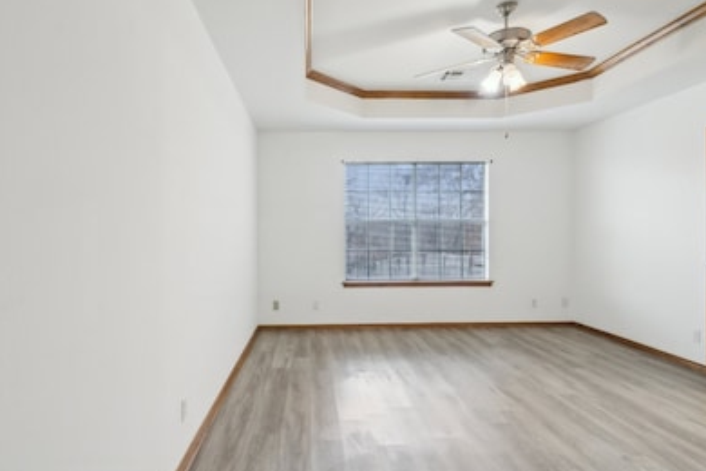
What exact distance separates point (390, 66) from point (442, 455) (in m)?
3.15

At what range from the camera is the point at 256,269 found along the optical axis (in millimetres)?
4891

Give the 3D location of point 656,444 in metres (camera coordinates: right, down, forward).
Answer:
(1.62, 1.13, 2.51)

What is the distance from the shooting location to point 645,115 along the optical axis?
4.50 metres

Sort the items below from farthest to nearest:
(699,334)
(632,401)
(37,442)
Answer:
(699,334) > (632,401) > (37,442)

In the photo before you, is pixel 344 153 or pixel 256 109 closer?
pixel 256 109

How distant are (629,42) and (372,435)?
3.60m

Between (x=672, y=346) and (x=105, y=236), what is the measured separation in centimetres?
472

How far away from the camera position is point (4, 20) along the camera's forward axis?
30.9 inches

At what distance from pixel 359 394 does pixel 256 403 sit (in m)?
0.74

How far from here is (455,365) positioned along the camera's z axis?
12.7 ft

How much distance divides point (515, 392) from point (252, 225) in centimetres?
293

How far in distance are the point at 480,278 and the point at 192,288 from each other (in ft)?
13.4

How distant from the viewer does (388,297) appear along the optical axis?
525cm

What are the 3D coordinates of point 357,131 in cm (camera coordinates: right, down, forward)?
(2, -125, 519)

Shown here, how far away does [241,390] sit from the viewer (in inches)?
121

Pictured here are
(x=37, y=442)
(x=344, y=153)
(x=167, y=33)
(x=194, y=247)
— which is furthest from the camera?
(x=344, y=153)

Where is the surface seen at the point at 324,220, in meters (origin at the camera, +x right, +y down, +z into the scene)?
(-0.38, -0.19, 5.16)

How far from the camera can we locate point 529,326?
543 centimetres

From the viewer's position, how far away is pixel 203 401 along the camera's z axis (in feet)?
7.78

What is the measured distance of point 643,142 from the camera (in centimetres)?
453

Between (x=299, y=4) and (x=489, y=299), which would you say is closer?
(x=299, y=4)

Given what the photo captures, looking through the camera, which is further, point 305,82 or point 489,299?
point 489,299
